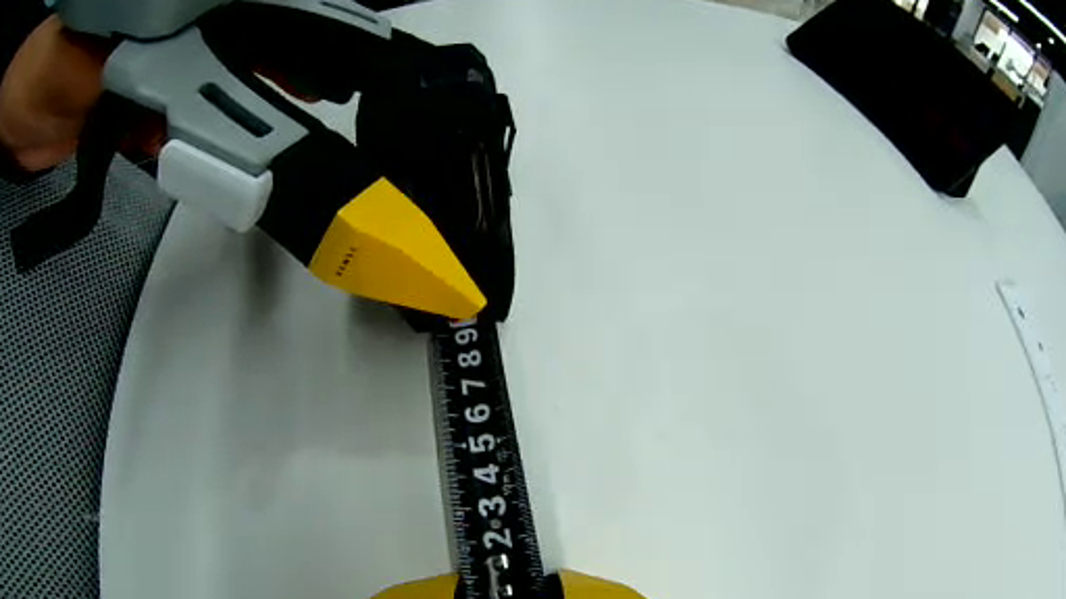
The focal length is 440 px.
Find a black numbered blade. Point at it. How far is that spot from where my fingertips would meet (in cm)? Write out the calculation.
Where the fingertips would meet: pixel (520, 555), depth ~ 12.5 cm
Black numbered blade: pixel (500, 570), depth ~ 10.7 cm
Ahead = object depth - fingertip depth = 10.7 - 12.5 = -1.8 cm
Right of the fingertips ~ -0.6 cm
Down from the fingertips ~ -0.4 cm
Total distance = sqrt(ahead**2 + right**2 + down**2) = sqrt((-1.8)**2 + (-0.6)**2 + (-0.4)**2) = 1.9 cm
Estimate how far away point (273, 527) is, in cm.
13.6
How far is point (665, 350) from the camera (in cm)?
15.7
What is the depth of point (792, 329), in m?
0.155
